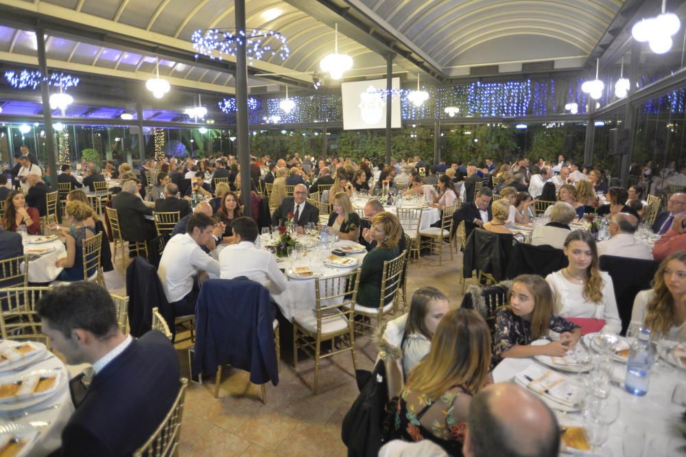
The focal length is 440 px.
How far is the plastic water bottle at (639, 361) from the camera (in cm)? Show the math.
Edge pixels: (643, 327), (635, 395)
True size ≈ 32.1 cm
Size in the image = √((643 - 635)² + (395 - 327)²) = 68 px
Distance = focal length · true size / size in the image = 440 · 32.1 / 68 = 207.7 cm
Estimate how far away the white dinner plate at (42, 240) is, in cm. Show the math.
Edge pixels: (27, 239), (57, 238)
True size ≈ 35.3 cm
Size in the image = √((57 - 27)² + (239 - 238)²) = 30 px
Distance = focal length · true size / size in the image = 440 · 35.3 / 30 = 517.7 cm
